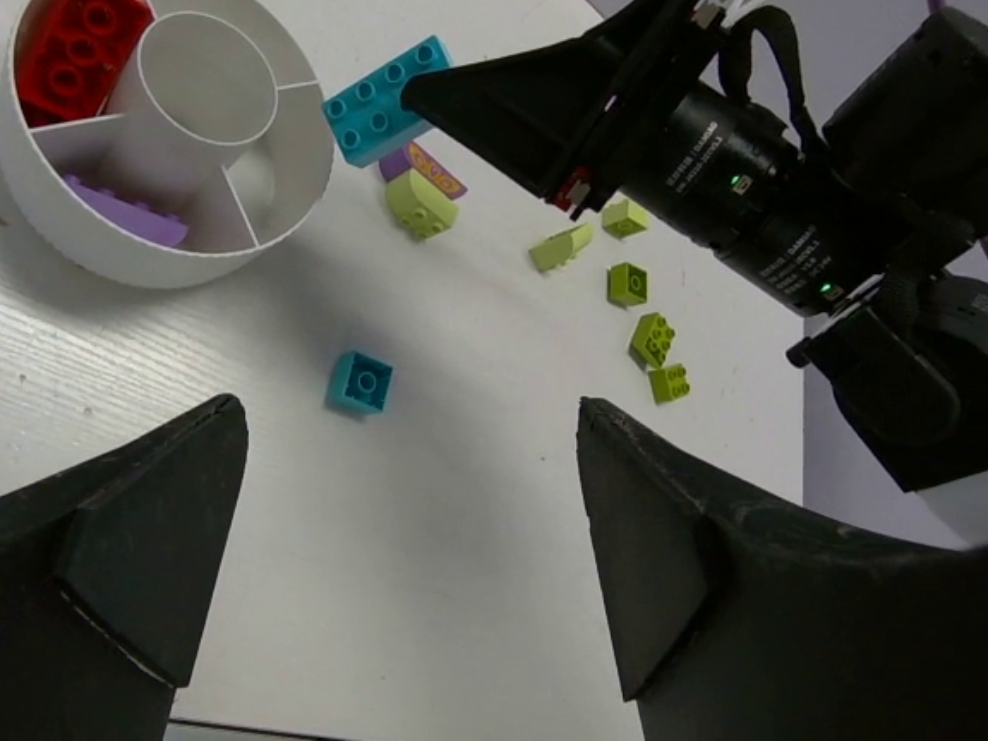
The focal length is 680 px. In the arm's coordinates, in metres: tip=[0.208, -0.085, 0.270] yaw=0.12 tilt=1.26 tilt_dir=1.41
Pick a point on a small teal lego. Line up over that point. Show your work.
Small teal lego: at (361, 381)
Where the gripper would land: (96, 471)
Offset right in the image ≈ 0.150 m
Offset up in the image ≈ 0.065 m
Image right, in the arm's axes = (cos(yaw), sin(yaw)) = (cos(0.12), sin(0.12)) = (0.993, 0.120)
Image up, in the arm's axes = (-sin(yaw), cos(yaw)) = (-0.120, 0.993)
Move = offset right × image right + offset up × image up = 0.150 × (0.993, 0.120) + 0.065 × (-0.120, 0.993) = (0.141, 0.083) m
Target = tip + move = (0.208, -0.085) + (0.141, 0.083) = (0.349, -0.002) m
Length of the move = √(0.141² + 0.083²) = 0.164 m
Lined up before the move (within 0.02 m)? 0.164 ≥ 0.02, so no
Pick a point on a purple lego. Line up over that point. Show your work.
Purple lego: at (120, 206)
Where the gripper would land: (96, 471)
Offset right in the image ≈ -0.021 m, after correcting for the viewing angle (in raw pixels, the point is right of the landing spot)
Offset up in the image ≈ 0.116 m
Image right, in the arm's axes = (cos(yaw), sin(yaw)) = (cos(0.12), sin(0.12)) = (0.993, 0.120)
Image up, in the arm's axes = (-sin(yaw), cos(yaw)) = (-0.120, 0.993)
Move = offset right × image right + offset up × image up = -0.021 × (0.993, 0.120) + 0.116 × (-0.120, 0.993) = (-0.035, 0.113) m
Target = tip + move = (0.208, -0.085) + (-0.035, 0.113) = (0.173, 0.028) m
Length of the move = √((-0.035)² + 0.113²) = 0.118 m
Lined up before the move (within 0.02 m)? 0.118 ≥ 0.02, so no
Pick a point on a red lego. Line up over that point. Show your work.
Red lego: at (78, 35)
Where the gripper would land: (96, 471)
Offset right in the image ≈ -0.054 m
Offset up in the image ≈ 0.179 m
Image right, in the arm's axes = (cos(yaw), sin(yaw)) = (cos(0.12), sin(0.12)) = (0.993, 0.120)
Image up, in the arm's axes = (-sin(yaw), cos(yaw)) = (-0.120, 0.993)
Move = offset right × image right + offset up × image up = -0.054 × (0.993, 0.120) + 0.179 × (-0.120, 0.993) = (-0.075, 0.171) m
Target = tip + move = (0.208, -0.085) + (-0.075, 0.171) = (0.133, 0.086) m
Length of the move = √((-0.075)² + 0.171²) = 0.187 m
Lined up before the move (within 0.02 m)? 0.187 ≥ 0.02, so no
